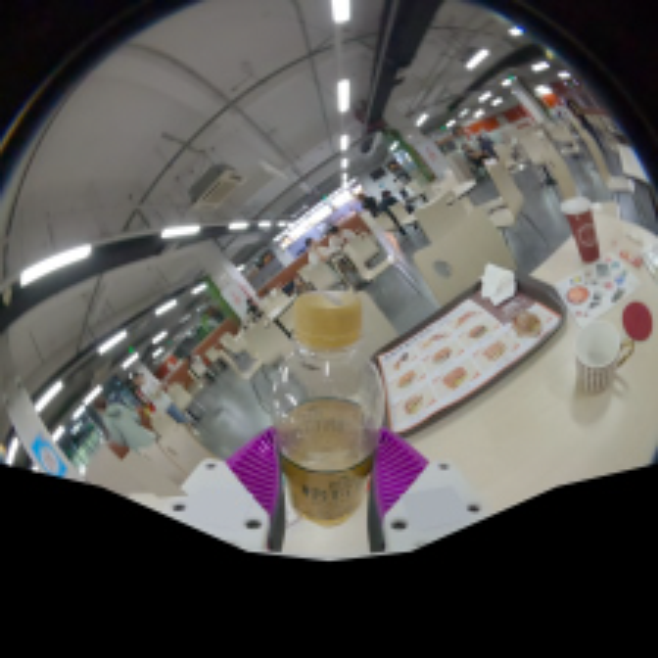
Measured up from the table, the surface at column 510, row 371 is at 0.000 m.
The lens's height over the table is 0.313 m.
